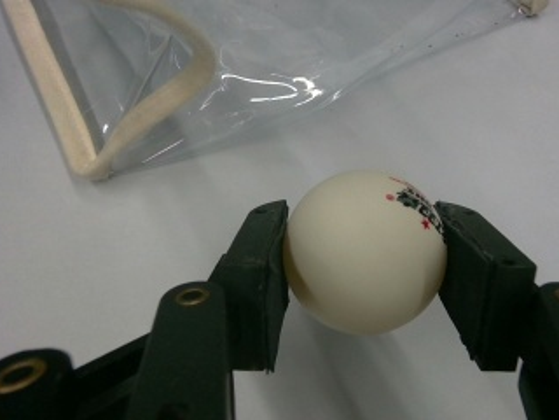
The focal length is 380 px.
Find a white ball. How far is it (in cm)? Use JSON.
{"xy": [364, 247], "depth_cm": 6.7}
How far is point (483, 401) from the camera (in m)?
0.122
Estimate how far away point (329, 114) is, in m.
0.172
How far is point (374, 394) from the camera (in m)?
0.121
